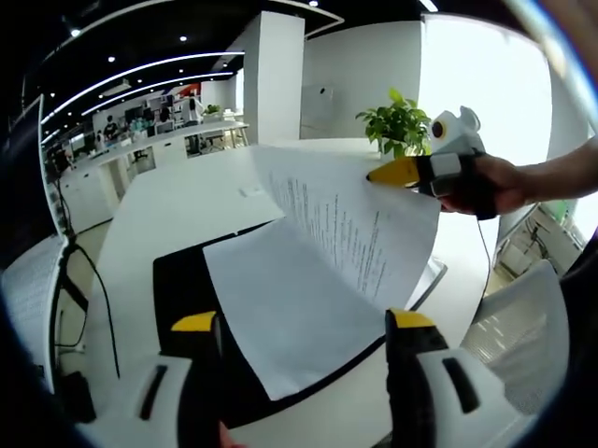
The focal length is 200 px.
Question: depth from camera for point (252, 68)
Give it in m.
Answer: 2.124 m

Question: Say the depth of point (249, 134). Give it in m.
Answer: 2.789 m

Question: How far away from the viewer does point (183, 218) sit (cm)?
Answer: 42.4 cm

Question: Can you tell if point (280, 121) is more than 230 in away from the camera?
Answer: nope

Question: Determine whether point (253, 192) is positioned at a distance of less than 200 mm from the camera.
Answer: nope

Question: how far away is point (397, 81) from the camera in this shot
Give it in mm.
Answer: 1888 mm

